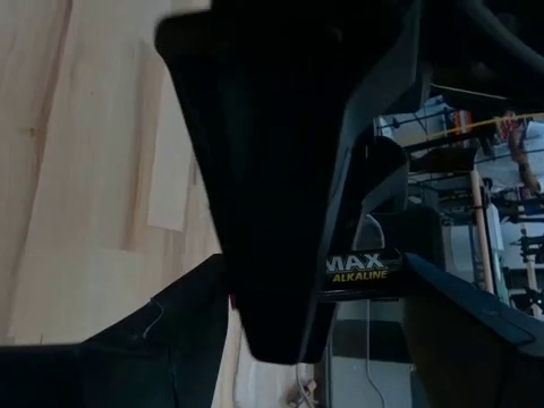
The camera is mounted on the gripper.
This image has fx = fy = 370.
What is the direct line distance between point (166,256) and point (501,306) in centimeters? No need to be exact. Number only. 31
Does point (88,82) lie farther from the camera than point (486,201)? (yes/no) No.
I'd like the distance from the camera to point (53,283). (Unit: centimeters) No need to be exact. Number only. 26
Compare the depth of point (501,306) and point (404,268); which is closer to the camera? point (501,306)
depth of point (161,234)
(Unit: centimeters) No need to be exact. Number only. 34
